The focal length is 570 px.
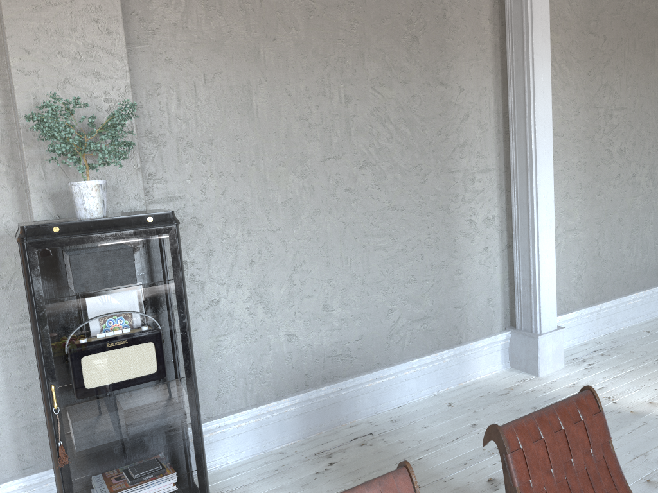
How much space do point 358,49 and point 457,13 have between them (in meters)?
0.85

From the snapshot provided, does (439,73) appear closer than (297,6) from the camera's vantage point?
No

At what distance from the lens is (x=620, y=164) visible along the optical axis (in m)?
4.87

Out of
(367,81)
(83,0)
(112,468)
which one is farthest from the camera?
(367,81)

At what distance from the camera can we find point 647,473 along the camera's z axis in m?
2.78

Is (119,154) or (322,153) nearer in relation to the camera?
(119,154)

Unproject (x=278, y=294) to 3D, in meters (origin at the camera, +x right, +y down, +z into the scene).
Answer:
(-0.43, 0.27, 3.27)

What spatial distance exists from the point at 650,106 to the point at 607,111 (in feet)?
2.03

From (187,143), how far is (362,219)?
3.76 feet

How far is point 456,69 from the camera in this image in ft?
12.6

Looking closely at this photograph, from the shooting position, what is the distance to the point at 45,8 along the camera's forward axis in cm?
238

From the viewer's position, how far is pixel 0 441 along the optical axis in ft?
8.50

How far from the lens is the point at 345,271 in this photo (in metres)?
3.49

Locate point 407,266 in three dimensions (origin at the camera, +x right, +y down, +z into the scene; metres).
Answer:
(0.35, 0.13, 3.74)

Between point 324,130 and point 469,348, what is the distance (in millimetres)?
1862

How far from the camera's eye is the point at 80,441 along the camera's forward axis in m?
2.19

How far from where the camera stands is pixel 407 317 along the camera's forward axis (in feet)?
12.4

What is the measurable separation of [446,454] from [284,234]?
1511 mm

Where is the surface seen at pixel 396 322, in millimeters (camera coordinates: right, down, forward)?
(284, 500, 3735)

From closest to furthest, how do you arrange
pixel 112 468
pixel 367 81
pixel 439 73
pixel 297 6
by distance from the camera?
pixel 112 468 → pixel 297 6 → pixel 367 81 → pixel 439 73

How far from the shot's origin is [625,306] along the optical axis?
5.03 meters

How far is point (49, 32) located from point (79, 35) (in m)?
0.11

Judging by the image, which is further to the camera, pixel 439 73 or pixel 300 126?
pixel 439 73
